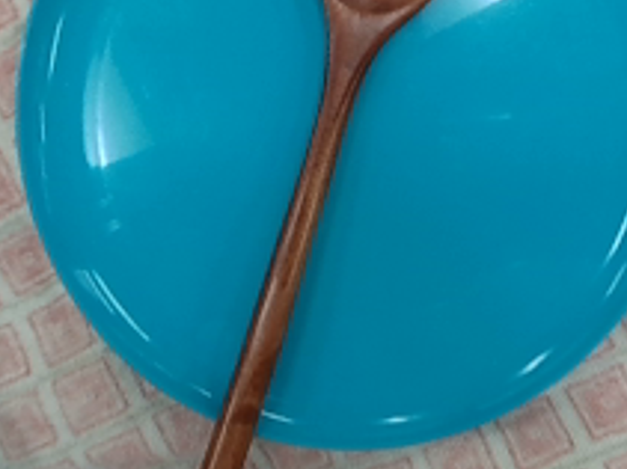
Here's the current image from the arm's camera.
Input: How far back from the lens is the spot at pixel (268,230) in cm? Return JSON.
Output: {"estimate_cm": 25.0}
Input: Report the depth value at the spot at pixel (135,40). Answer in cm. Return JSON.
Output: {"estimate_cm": 24.6}
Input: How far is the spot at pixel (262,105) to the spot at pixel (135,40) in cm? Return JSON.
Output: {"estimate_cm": 3.8}
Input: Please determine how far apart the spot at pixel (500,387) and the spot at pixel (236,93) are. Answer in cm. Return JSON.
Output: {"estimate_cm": 10.8}
